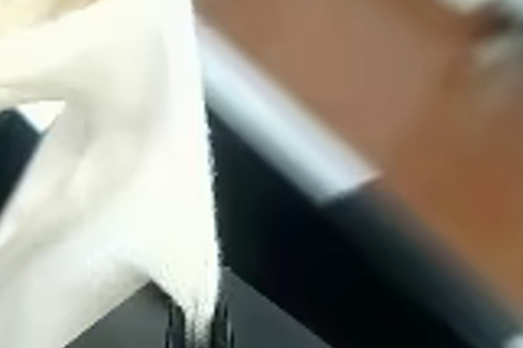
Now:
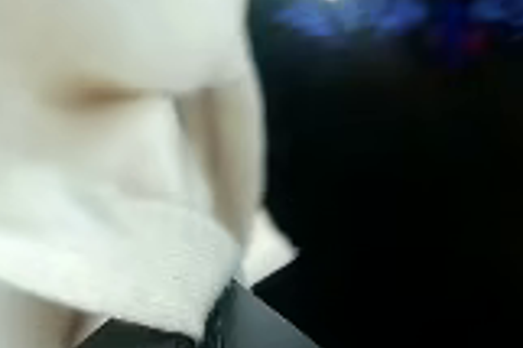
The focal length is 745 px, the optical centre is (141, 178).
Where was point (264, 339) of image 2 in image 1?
on the gripper
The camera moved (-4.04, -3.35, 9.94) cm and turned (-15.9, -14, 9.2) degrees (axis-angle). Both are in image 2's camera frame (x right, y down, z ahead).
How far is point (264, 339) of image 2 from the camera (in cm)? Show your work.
In image 1: it moves with the camera, so can't triangulate
Depth by eye ≈ 12.8 cm
